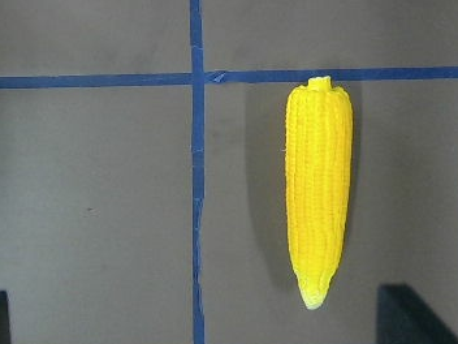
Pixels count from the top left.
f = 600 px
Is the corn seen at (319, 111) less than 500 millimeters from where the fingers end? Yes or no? Yes.
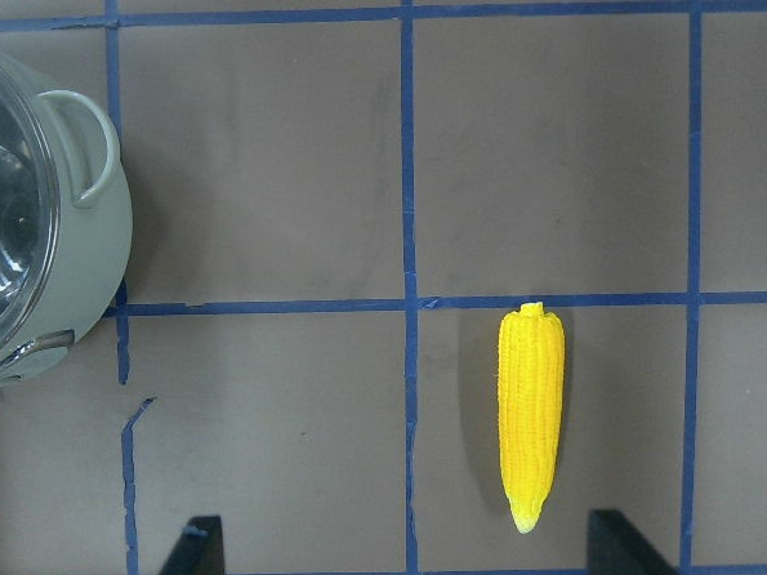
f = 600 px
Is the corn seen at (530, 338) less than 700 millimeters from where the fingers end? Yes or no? Yes.
